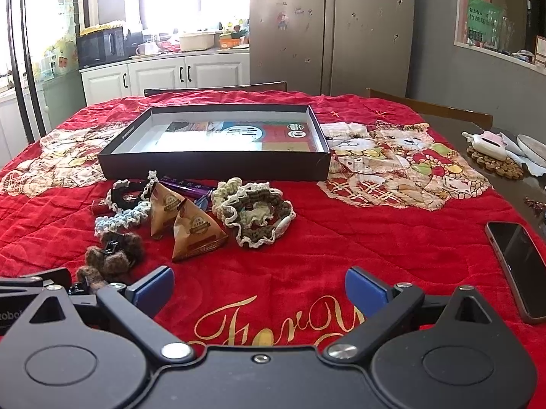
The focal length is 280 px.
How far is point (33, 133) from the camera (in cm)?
147.7
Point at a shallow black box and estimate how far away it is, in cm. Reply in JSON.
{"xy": [197, 127], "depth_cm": 50.5}
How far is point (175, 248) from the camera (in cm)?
24.3
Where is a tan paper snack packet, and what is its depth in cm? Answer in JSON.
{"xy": [197, 234], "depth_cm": 24.9}
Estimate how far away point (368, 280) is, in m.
0.107
